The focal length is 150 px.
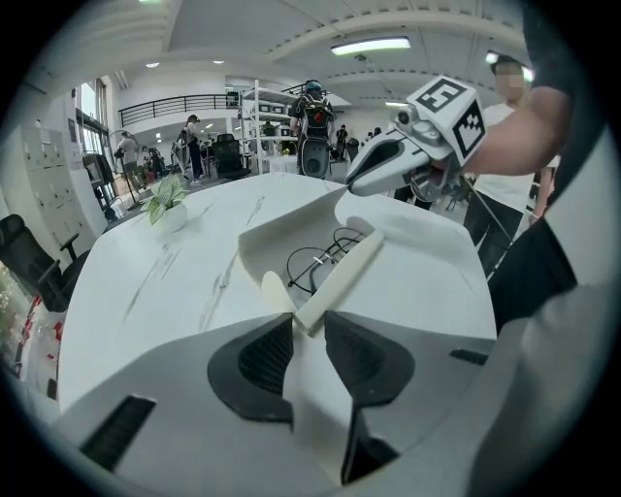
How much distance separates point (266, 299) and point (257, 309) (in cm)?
1.2

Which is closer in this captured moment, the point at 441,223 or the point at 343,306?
the point at 343,306

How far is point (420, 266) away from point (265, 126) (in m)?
3.165

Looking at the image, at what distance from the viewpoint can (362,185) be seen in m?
0.166

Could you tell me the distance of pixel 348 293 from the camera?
0.135 m

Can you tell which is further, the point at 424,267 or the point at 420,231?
the point at 420,231

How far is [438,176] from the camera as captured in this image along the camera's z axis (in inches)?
5.77

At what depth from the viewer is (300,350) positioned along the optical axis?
93 mm

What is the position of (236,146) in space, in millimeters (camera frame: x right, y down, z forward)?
(-1349, -1841, 2288)

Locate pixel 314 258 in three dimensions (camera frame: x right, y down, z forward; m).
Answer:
(0.008, 0.017, 0.166)

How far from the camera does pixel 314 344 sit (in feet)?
0.319

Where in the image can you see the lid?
(342, 279)

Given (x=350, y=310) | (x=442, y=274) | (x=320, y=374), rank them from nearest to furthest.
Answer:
(x=320, y=374), (x=350, y=310), (x=442, y=274)

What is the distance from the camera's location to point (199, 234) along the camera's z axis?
205mm

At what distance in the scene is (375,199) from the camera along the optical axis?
35.3cm

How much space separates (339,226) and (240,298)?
0.162 m

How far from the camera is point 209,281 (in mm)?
136

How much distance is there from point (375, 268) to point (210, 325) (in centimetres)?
17.8
